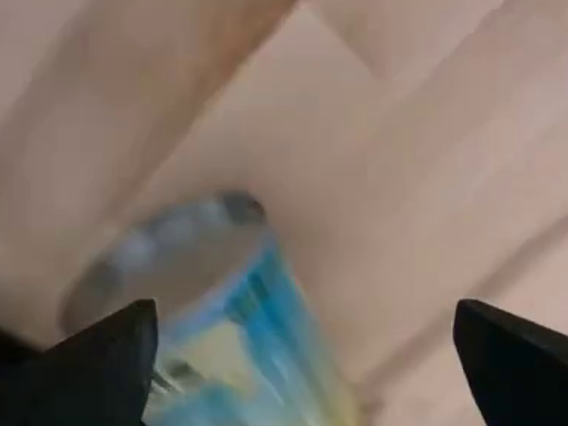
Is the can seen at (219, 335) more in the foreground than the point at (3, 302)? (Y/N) Y
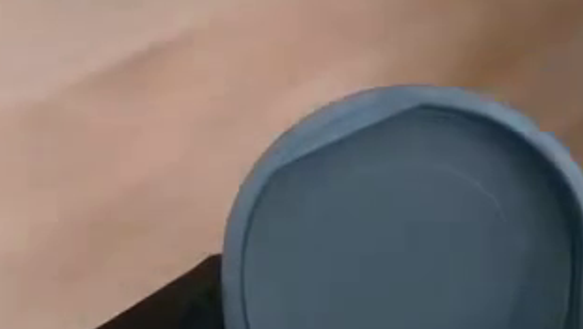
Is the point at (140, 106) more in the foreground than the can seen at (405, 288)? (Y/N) N
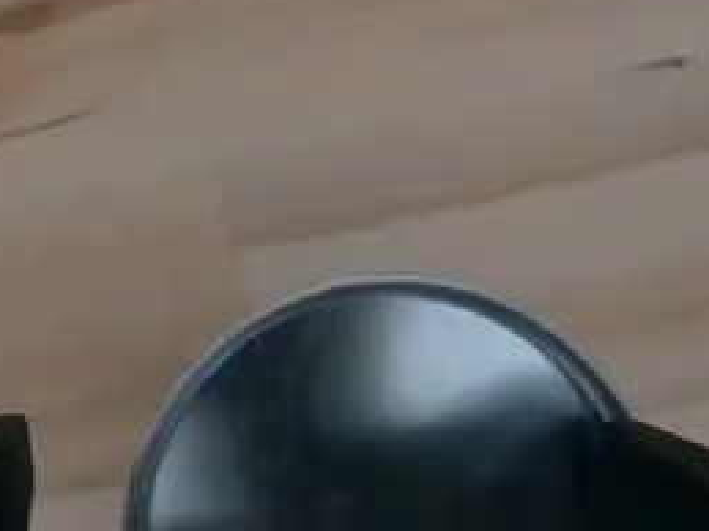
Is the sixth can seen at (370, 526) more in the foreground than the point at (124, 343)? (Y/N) Y
